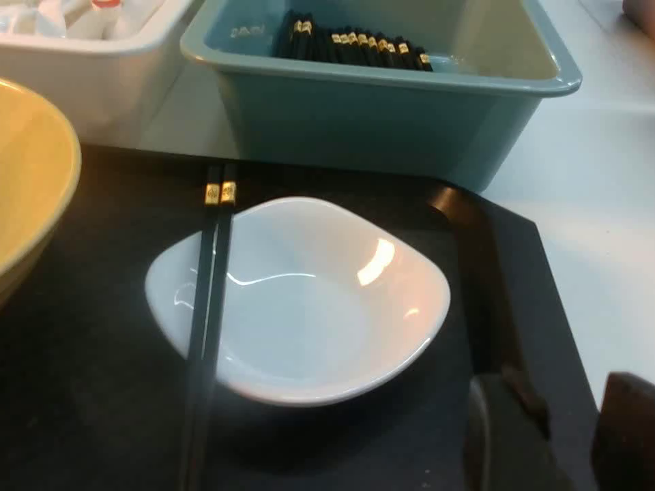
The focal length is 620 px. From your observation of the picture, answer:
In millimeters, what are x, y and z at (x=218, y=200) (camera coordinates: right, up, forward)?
(-62, 26, 352)

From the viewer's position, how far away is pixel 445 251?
36.6cm

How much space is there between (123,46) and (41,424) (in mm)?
222

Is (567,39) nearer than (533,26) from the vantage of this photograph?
No

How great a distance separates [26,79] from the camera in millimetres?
385

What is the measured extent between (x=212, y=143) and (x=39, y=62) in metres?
0.12

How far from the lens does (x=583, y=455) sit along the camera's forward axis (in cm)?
23.0

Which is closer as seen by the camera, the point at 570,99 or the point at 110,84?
the point at 110,84

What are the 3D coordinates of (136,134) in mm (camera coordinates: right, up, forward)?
(-135, 78, 439)

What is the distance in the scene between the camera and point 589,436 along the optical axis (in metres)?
0.24

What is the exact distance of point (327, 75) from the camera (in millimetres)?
352

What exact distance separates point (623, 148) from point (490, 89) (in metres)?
0.21

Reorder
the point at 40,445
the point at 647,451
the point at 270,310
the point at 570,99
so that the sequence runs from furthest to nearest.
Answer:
the point at 570,99 > the point at 270,310 > the point at 40,445 > the point at 647,451

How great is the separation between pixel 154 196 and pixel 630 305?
289 mm

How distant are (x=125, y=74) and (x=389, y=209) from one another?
0.18 metres

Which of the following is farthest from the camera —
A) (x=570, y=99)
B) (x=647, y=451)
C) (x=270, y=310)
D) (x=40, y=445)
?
(x=570, y=99)

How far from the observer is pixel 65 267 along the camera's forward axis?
13.04 inches

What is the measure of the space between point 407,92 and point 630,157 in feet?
0.76

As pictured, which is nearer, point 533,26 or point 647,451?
point 647,451

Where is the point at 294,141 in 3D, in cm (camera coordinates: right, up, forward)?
(-2.2, 6.8, 40.5)

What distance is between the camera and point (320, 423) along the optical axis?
26.4 centimetres

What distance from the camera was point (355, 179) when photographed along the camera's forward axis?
0.40 metres

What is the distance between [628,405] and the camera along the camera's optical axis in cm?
9.4
